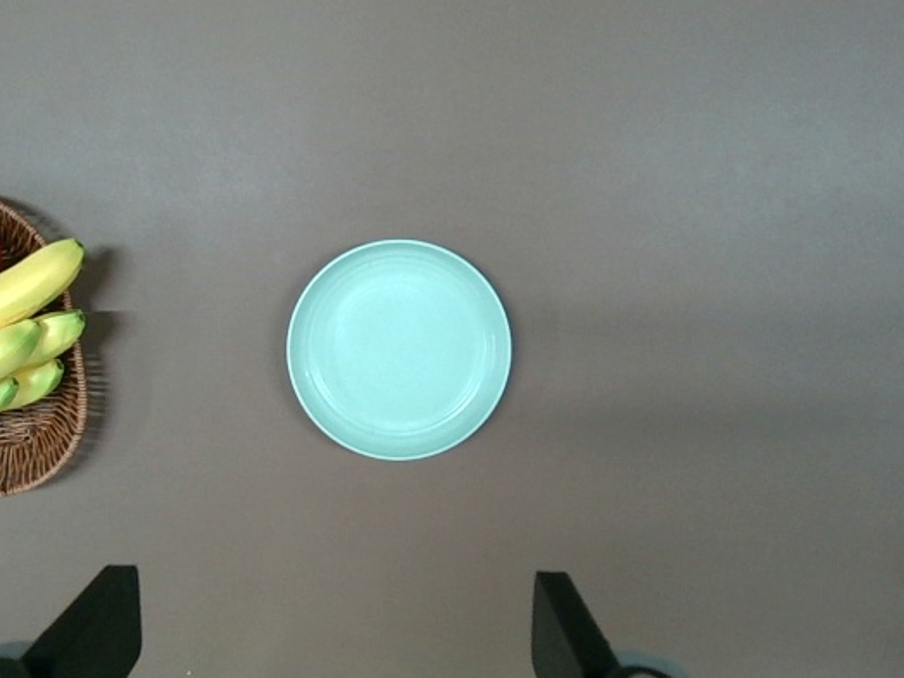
the mint-green plate at 399,347 distance to camera - 61.5 centimeters
